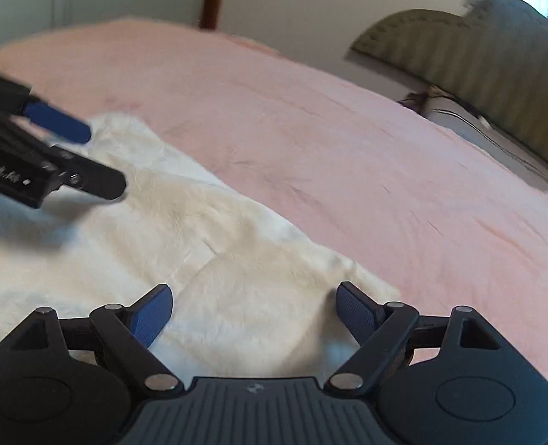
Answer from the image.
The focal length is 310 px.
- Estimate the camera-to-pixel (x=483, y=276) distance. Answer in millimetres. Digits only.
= 276
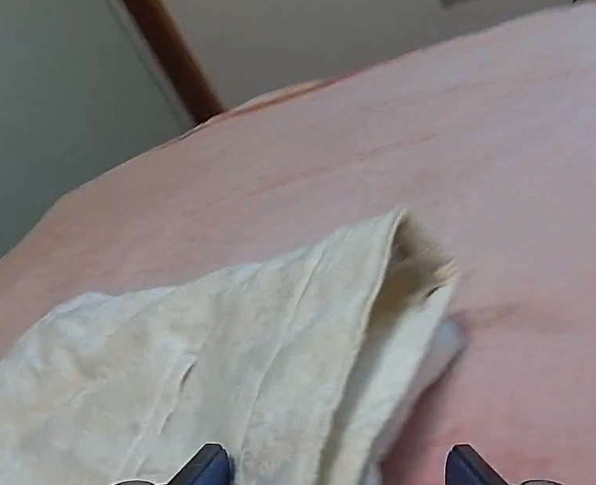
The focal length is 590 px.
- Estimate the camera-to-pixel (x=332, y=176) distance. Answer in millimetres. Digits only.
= 422
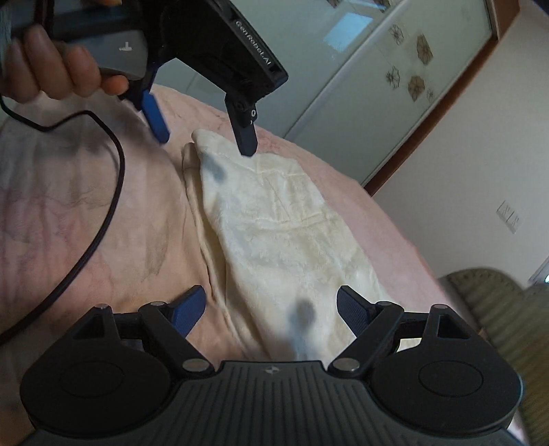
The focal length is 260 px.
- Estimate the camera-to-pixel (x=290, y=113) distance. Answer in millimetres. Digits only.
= 1020
